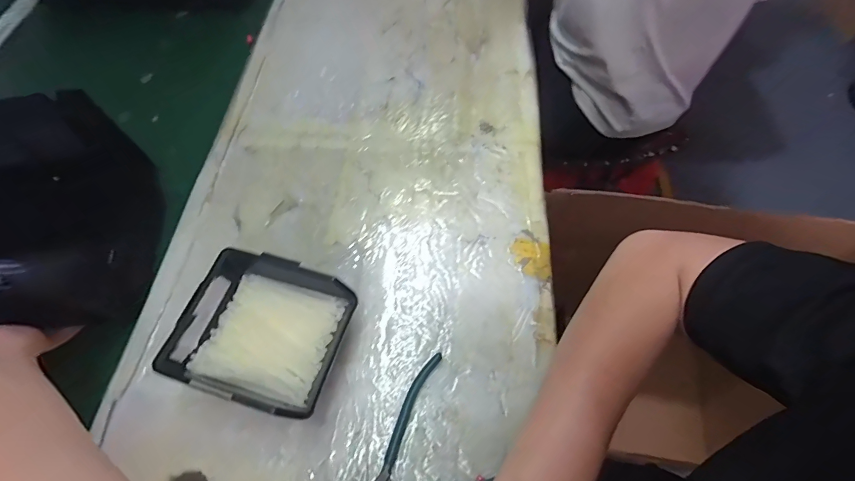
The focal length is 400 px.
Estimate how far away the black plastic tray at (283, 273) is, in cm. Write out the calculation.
Opposite edges: (186, 303), (332, 363)
Real span ≈ 14.7 cm
Span in pixels = √((332 - 186)² + (363 - 303)²) = 158 px
Distance from the camera = focal length · real span / span in pixels = 400 · 14.7 / 158 = 37.2 cm
